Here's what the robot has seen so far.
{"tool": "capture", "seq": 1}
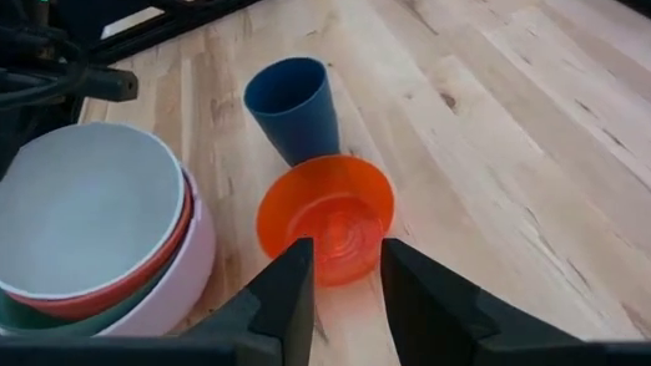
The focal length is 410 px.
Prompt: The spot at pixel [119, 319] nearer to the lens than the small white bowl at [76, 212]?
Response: yes

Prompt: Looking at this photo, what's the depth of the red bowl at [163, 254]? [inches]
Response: 11.1 in

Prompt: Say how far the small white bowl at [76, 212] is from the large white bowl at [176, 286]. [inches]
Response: 5.4 in

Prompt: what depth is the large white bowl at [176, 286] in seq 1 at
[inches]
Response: 11.3 in

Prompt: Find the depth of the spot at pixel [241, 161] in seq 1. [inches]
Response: 18.4 in

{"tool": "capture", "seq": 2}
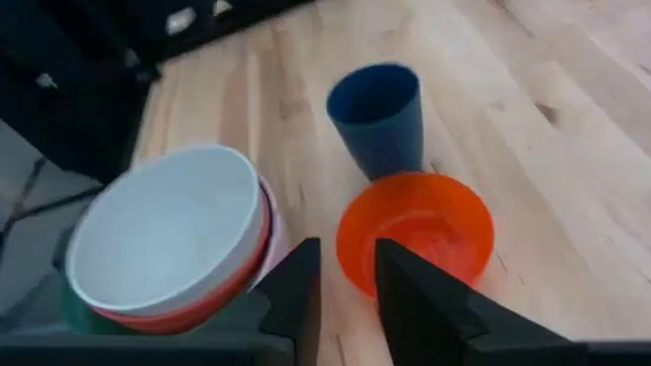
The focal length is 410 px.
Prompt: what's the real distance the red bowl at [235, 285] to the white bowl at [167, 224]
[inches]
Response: 4.8 in

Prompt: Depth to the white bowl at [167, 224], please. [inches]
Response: 13.9 in

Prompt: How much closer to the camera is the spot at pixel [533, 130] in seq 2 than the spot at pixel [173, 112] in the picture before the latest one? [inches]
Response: 7.2 in

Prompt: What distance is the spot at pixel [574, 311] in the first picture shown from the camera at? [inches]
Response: 11.1 in

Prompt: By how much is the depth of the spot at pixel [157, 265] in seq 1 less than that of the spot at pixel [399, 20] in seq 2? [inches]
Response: 11.8 in

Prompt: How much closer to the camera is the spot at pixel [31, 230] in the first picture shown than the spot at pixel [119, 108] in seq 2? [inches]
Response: 18.3 in

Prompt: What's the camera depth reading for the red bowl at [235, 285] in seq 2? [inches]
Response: 10.5 in

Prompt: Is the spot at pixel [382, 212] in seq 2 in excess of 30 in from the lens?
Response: no

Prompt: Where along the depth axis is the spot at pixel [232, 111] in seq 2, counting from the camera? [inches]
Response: 22.5 in

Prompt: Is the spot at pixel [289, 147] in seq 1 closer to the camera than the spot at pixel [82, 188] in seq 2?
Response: yes

